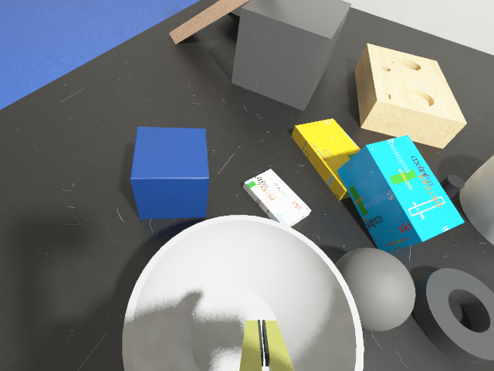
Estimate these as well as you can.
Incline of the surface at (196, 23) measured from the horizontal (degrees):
90
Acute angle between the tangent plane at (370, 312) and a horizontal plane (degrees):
63
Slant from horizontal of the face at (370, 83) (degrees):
89
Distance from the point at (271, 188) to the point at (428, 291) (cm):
15.2
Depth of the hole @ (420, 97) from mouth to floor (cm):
0.7
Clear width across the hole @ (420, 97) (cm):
3.5
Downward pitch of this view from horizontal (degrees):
50
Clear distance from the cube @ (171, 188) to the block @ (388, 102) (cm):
22.2
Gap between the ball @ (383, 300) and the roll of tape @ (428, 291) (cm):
2.3
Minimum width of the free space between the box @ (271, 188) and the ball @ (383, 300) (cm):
5.1
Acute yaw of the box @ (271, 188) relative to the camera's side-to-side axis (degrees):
52
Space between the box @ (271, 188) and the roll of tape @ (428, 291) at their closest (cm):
10.7
